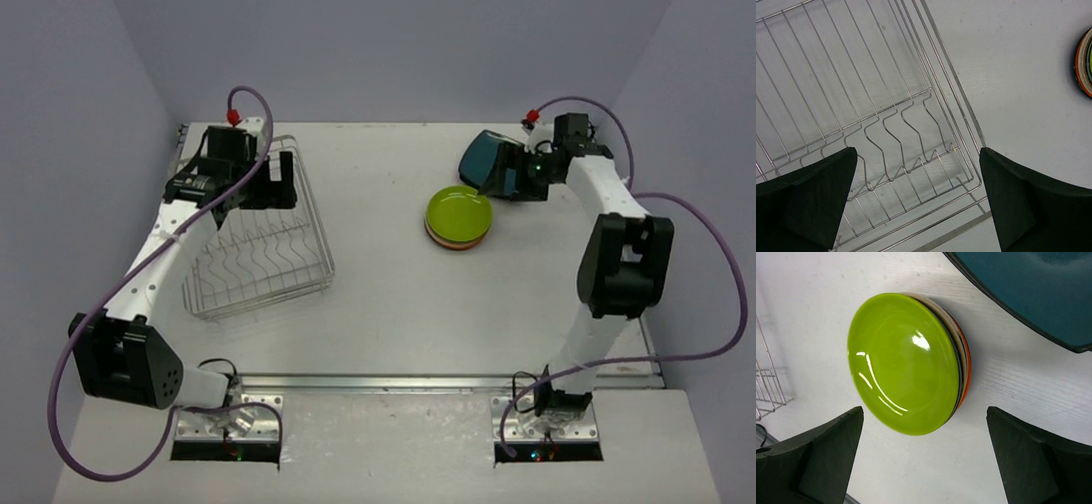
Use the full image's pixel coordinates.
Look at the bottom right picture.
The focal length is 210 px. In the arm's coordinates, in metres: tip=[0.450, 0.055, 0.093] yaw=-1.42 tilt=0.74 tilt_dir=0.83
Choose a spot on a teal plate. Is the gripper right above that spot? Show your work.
Teal plate: at (1029, 288)
Spot straight below the gripper: (951, 390)
Error right in the picture ≈ 0.055 m
Error up in the picture ≈ 0.086 m
Picture right, in the arm's axes = (cos(yaw), sin(yaw)) = (cos(-1.42), sin(-1.42)) = (0.150, -0.989)
Picture up, in the arm's axes = (-sin(yaw), cos(yaw)) = (0.989, 0.150)
Move = error right * picture right + error up * picture up = 0.055 * (0.150, -0.989) + 0.086 * (0.989, 0.150) = (0.093, -0.041) m
Goal = tip + move = (0.450, 0.055) + (0.093, -0.041) = (0.543, 0.014) m
Length of the move = sqrt(0.093^2 + (-0.041)^2) = 0.102 m
Lined up (within 0.02 m)? 0.102 >= 0.02, so no
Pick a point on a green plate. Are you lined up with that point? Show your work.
Green plate: at (904, 362)
Spot straight below the gripper: (951, 390)
Error right in the picture ≈ -0.057 m
Error up in the picture ≈ 0.020 m
Picture right, in the arm's axes = (cos(yaw), sin(yaw)) = (cos(-1.42), sin(-1.42)) = (0.150, -0.989)
Picture up, in the arm's axes = (-sin(yaw), cos(yaw)) = (0.989, 0.150)
Move = error right * picture right + error up * picture up = -0.057 * (0.150, -0.989) + 0.020 * (0.989, 0.150) = (0.011, 0.059) m
Goal = tip + move = (0.450, 0.055) + (0.011, 0.059) = (0.461, 0.114) m
Length of the move = sqrt(0.011^2 + 0.059^2) = 0.060 m
Lined up (within 0.02 m)? 0.060 >= 0.02, so no
